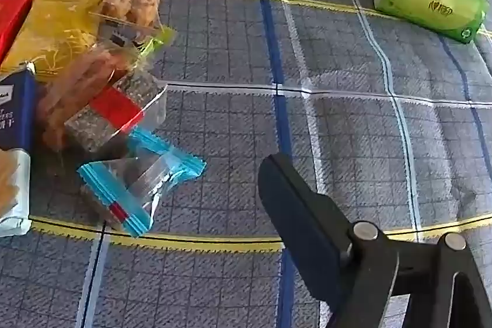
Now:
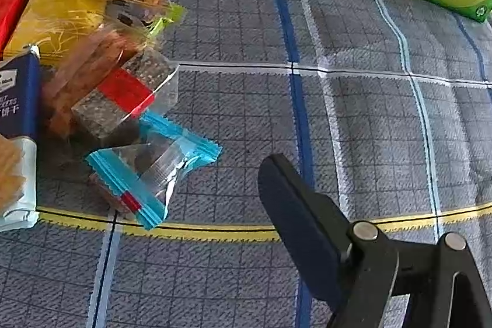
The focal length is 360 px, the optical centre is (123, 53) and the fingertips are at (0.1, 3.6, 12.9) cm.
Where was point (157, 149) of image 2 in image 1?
[145, 163]
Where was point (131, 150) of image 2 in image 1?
[120, 163]
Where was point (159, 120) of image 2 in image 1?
[147, 136]
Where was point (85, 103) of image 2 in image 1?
[78, 118]
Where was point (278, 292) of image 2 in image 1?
[259, 300]
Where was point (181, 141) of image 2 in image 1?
[167, 156]
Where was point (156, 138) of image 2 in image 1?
[144, 153]
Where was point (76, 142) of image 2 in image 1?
[68, 155]
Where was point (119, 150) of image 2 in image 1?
[109, 163]
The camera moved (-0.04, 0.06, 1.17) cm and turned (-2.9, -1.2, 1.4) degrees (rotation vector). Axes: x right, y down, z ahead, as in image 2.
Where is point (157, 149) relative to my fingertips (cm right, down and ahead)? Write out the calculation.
In image 1: (145, 163)
Lens distortion: small
With the camera's turn undone = (145, 163) rotated by (2.9, 1.2, -1.4) degrees = (155, 143)
Shift in y = 143 − 149 = -6 px, too small to triangulate
Depth by eye ≈ 15.4 cm
Right of the camera = (x − centre x) × depth ÷ focal length = (157 − 123) × 15.4 ÷ 360 = 1.5 cm
Down from the camera = (y − centre y) × depth ÷ focal length = (149 − 53) × 15.4 ÷ 360 = 4.1 cm
Offset = (right, down, depth) − fingertips = (1.5, 4.1, 15.4) − (0.1, 3.6, 12.9) = (1.4, 0.5, 2.5) cm
Is that point where the fingertips would close? no
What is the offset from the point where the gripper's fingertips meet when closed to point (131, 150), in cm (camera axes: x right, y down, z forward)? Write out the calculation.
In image 1: (120, 163)
Lens distortion: small
With the camera's turn undone = (120, 163) rotated by (2.9, 1.2, -1.4) degrees = (130, 143)
Shift in y = 143 − 150 = -7 px, too small to triangulate
Depth by eye ≈ 15.5 cm
Right of the camera = (x − centre x) × depth ÷ focal length = (131 − 123) × 15.5 ÷ 360 = 0.3 cm
Down from the camera = (y − centre y) × depth ÷ focal length = (150 − 53) × 15.5 ÷ 360 = 4.2 cm
Offset = (right, down, depth) − fingertips = (0.3, 4.2, 15.5) − (0.1, 3.6, 12.9) = (0.2, 0.6, 2.6) cm
Is that point where the fingertips would close? no
